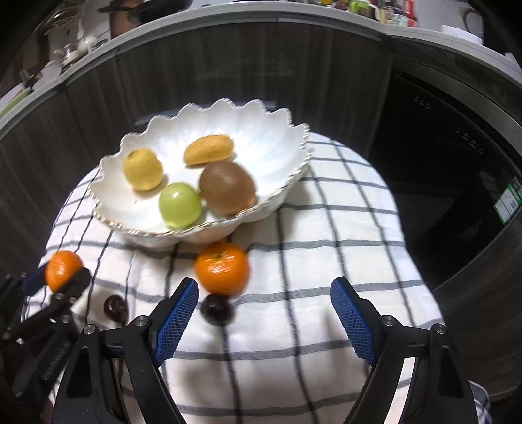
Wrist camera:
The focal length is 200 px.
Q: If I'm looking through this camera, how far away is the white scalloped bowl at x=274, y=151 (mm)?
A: 269 mm.
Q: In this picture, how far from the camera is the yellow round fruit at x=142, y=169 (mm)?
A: 213 mm.
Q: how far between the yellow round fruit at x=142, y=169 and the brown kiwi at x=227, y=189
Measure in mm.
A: 125 mm.
